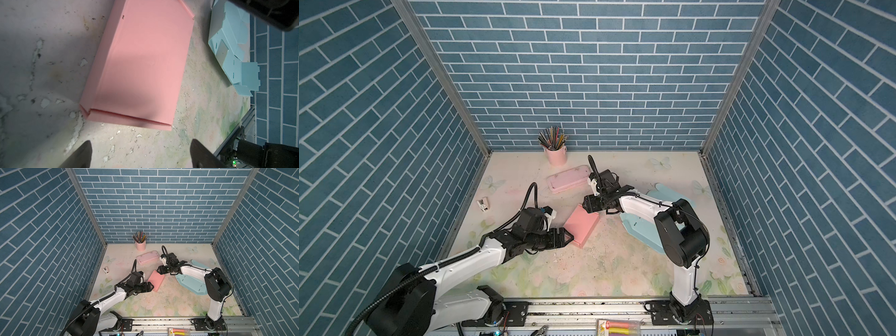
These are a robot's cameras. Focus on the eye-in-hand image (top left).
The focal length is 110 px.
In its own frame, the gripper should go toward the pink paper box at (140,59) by 0 centimetres to the right and 5 centimetres up.
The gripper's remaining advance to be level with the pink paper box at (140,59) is 5 centimetres.
